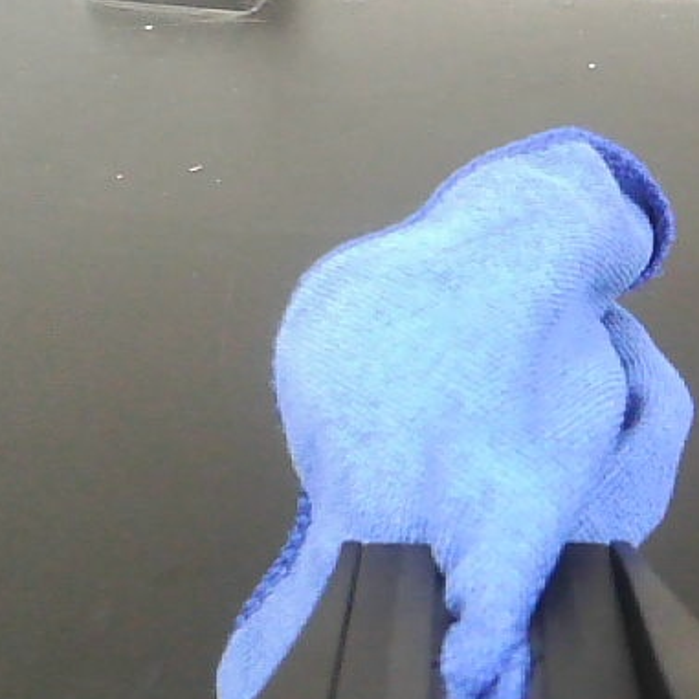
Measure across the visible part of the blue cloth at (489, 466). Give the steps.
Real size ≈ 6.3 cm
Edges: (275, 368), (644, 537)
Apparent size = √((644 - 275)² + (537 - 368)²) = 406 px
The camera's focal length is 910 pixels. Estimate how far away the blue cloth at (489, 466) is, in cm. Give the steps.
Depth = focal length × real size / apparent size = 910 × 6.3 / 406 = 14.1 cm
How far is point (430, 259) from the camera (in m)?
0.150
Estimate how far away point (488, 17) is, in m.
0.716
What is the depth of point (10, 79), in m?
0.648
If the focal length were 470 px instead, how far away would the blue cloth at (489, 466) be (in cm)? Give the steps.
Depth = focal length × real size / apparent size = 470 × 6.3 / 406 = 7.3 cm
